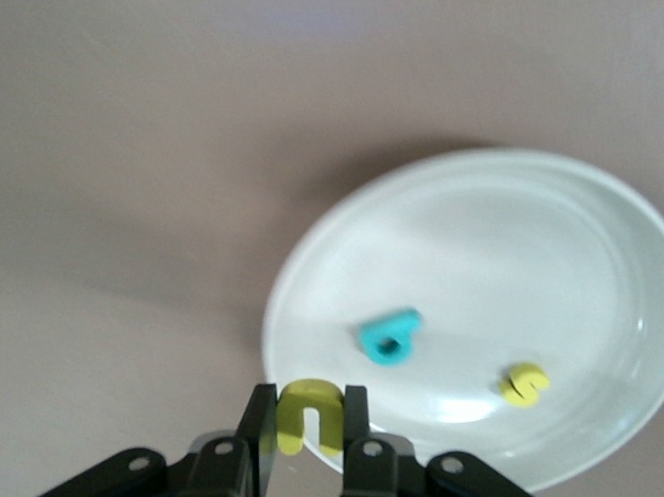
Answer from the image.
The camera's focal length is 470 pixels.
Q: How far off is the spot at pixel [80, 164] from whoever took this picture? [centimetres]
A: roughly 21.4 centimeters
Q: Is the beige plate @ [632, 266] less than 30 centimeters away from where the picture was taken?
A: yes
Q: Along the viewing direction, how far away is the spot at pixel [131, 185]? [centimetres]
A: roughly 21.7 centimeters
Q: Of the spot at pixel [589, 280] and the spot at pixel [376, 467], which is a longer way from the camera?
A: the spot at pixel [589, 280]
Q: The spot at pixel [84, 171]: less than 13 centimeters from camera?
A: no
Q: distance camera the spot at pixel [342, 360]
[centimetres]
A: roughly 24.9 centimeters
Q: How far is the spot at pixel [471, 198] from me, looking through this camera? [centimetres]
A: roughly 20.8 centimeters
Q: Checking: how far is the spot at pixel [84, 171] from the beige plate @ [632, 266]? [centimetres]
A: roughly 25.6 centimeters
